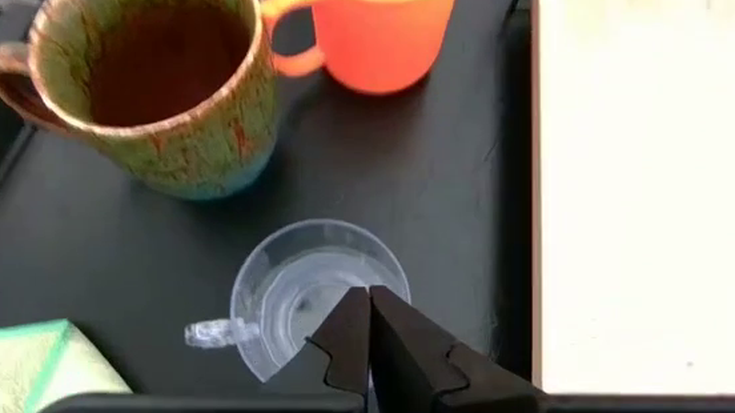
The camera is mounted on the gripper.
| end effector tip to the wooden board seen at [639, 69] distance | 23.9cm. |
| the orange cup seen at [380, 25] side-to-side offset from the gripper axis | Right 1.8cm. |
| in-hand camera vertical offset from the gripper's centerline to the brown handle seen at [7, 67] | Up 5.7cm. |
| L/R offset from the fingertips to the brown handle seen at [7, 67] | Left 15.7cm. |
